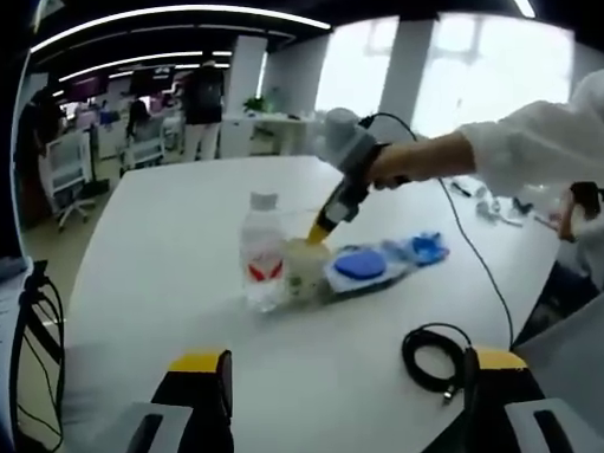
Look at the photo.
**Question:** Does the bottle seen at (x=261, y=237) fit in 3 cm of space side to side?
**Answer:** no

